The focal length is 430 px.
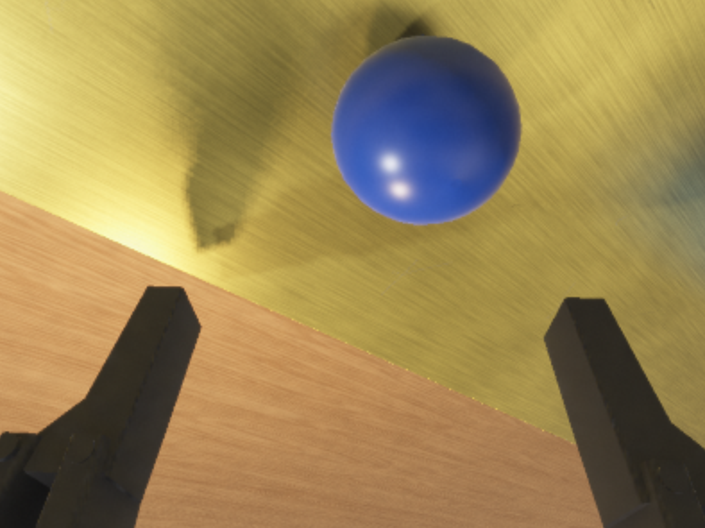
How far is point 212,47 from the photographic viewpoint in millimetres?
89

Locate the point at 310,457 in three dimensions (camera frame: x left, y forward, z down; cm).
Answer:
(17.3, 192.0, 77.2)

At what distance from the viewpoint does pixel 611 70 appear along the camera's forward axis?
110 mm

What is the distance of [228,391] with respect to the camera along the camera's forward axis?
1.490 m

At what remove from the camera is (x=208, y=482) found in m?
1.909

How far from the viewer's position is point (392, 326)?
17.1 centimetres

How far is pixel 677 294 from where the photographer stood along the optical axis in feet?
0.627

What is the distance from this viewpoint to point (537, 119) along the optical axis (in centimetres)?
11.7

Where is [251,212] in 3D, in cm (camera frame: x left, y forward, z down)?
(2.9, 12.2, -1.6)

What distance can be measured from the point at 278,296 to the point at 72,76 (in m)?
0.086

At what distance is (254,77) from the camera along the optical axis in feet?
0.314
